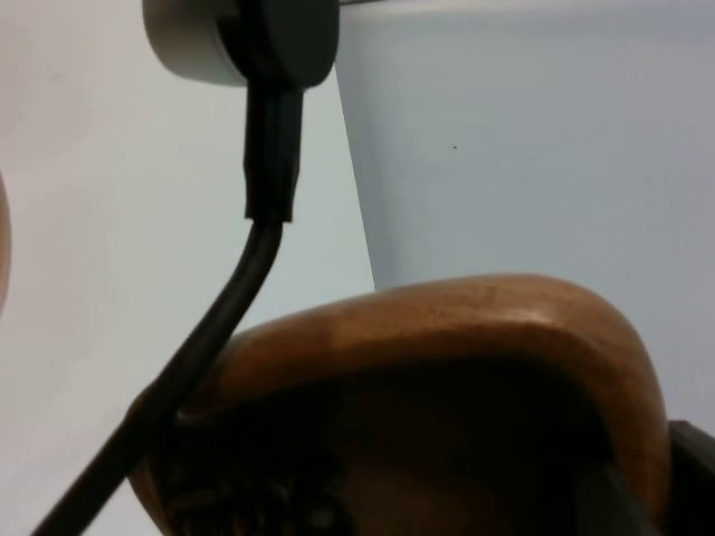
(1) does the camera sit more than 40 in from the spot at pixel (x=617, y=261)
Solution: nope
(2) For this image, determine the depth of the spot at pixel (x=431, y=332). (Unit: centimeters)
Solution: 9.6 cm
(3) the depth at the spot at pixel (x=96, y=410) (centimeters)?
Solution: 37.5 cm
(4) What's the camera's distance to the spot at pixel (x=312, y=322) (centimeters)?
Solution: 10.2 cm
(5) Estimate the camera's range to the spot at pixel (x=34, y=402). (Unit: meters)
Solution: 0.344 m
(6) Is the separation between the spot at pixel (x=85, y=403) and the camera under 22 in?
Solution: yep
